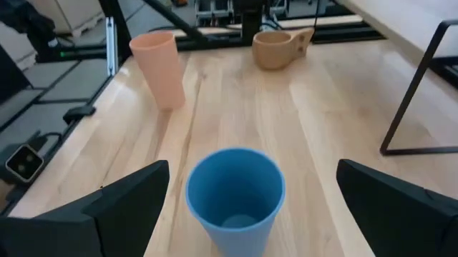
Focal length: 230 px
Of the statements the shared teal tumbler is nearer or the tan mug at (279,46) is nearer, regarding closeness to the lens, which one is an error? The tan mug is nearer
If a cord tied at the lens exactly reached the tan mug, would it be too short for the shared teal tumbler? No
